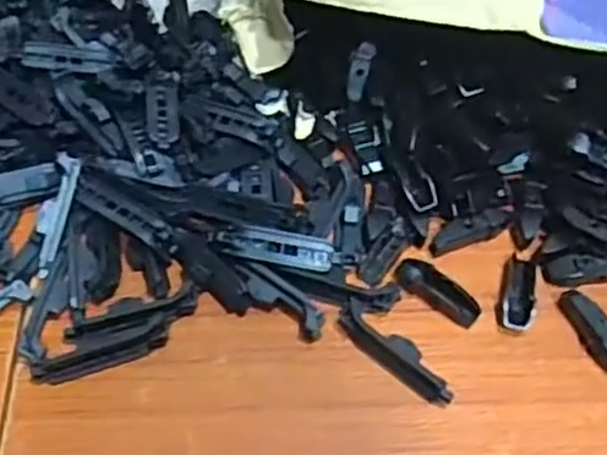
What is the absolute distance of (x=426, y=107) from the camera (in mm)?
481

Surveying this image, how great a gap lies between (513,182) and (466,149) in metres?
0.037

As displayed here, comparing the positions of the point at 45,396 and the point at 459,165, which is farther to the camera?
the point at 459,165

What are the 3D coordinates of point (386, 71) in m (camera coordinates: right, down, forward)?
(0.053, -0.101, 0.498)

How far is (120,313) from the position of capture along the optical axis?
426 mm

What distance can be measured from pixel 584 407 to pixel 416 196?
150 mm

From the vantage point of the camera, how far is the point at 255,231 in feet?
1.438

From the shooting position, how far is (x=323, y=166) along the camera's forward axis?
482mm

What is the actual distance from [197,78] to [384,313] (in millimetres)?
191

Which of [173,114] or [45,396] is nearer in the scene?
[45,396]

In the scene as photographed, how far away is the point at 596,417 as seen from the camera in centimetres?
40.4

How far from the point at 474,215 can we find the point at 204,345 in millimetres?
179

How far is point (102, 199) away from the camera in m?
0.448

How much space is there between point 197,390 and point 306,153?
0.545ft

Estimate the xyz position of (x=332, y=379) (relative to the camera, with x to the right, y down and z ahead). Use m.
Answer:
(0.016, 0.083, 0.414)

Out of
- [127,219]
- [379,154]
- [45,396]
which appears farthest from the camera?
[379,154]

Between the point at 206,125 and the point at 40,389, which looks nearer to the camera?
the point at 40,389

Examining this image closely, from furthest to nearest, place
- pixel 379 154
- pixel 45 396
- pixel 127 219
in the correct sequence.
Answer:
pixel 379 154 > pixel 127 219 > pixel 45 396

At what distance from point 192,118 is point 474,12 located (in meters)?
0.177

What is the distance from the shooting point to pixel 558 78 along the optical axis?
0.482 m

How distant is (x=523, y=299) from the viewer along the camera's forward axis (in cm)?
43.2

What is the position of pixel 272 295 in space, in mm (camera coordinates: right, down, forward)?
(-18, 39, 430)

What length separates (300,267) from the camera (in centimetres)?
43.7
